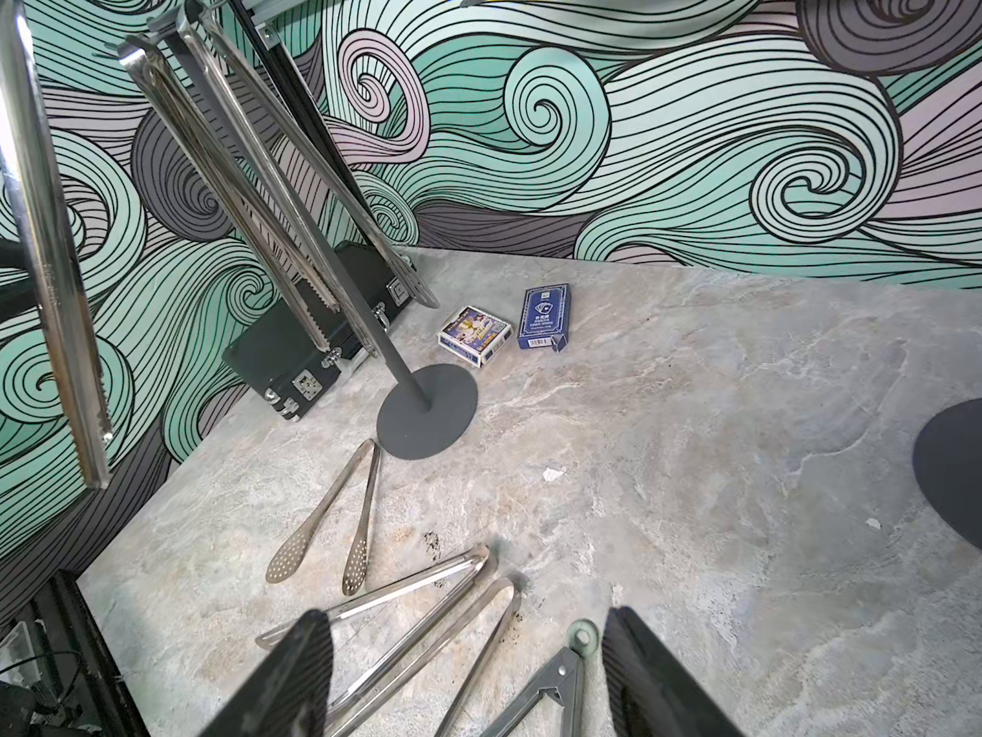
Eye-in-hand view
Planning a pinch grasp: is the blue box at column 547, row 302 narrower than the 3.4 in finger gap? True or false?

True

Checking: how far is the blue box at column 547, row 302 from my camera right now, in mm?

About 593 mm.

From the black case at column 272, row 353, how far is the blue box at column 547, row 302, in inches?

approx 17 in

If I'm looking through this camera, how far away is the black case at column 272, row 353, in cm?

68 cm or so.

